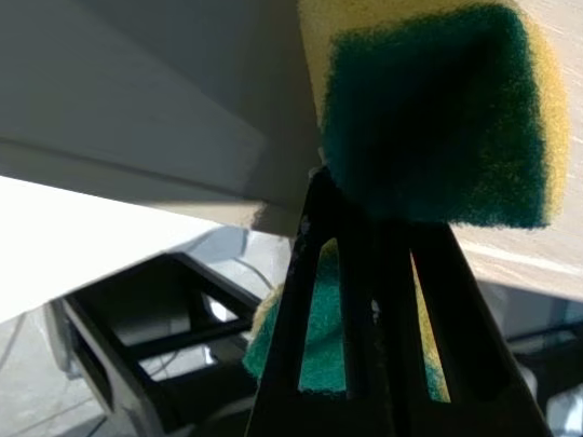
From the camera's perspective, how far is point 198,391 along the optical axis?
52.7 cm

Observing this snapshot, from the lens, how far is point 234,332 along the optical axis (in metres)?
0.67

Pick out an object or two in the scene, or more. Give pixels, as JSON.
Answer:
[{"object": "sponge", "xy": [435, 108]}]

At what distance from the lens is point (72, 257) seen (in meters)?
0.29

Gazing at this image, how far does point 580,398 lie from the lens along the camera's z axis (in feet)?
1.89

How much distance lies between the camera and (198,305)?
80.7 cm

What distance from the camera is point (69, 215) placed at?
0.919 feet
